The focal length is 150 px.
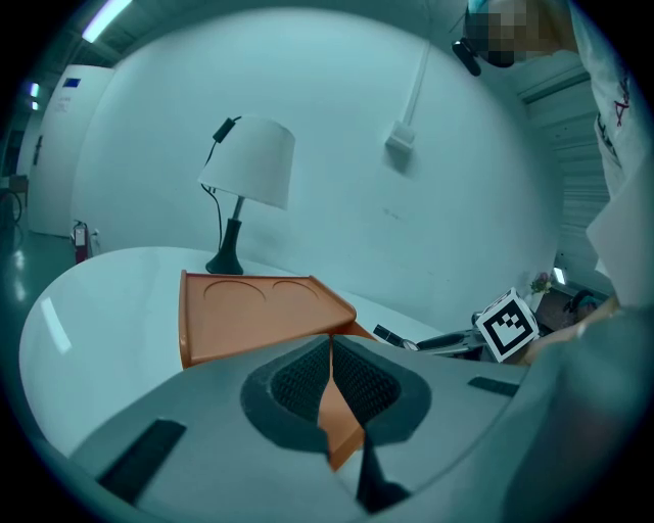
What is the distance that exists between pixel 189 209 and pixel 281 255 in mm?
419

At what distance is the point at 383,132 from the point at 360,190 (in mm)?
242

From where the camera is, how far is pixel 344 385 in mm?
89

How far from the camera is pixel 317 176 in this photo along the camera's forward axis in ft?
1.535

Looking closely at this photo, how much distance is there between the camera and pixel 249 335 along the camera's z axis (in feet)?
0.456

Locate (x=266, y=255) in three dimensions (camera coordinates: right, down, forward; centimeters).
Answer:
(-21.8, -1.2, 51.4)

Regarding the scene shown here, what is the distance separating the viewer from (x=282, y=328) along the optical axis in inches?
6.68

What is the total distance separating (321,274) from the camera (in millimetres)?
537

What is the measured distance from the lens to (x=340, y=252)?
20.66 inches

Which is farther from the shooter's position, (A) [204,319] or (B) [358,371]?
(A) [204,319]

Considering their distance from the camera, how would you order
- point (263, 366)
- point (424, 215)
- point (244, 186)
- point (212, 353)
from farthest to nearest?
point (424, 215) → point (244, 186) → point (212, 353) → point (263, 366)

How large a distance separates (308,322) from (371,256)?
1.277 ft

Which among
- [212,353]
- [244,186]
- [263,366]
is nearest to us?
[263,366]

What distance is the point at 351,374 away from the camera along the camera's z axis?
84mm

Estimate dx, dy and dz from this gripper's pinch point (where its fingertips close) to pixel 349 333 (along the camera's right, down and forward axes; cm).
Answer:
(2.8, 7.6, 14.2)

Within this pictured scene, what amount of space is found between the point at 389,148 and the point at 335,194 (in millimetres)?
262

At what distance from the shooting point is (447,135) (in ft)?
1.441

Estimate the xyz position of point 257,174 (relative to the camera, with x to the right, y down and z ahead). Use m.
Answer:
(-0.132, -0.156, 0.247)

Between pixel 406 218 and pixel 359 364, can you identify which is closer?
pixel 359 364

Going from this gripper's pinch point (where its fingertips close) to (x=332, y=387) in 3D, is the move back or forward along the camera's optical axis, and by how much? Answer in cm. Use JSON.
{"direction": "forward", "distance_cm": 6.9}

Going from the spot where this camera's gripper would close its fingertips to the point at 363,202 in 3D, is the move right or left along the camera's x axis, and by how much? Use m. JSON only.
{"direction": "right", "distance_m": 0.106}

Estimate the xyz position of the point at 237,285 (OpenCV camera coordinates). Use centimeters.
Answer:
(-13.7, 4.0, 21.1)

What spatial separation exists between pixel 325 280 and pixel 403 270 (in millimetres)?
294

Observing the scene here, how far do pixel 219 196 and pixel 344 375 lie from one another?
623 mm

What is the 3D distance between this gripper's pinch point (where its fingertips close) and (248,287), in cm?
17.1

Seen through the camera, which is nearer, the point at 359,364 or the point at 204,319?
the point at 359,364

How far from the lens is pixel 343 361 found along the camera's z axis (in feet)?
0.304
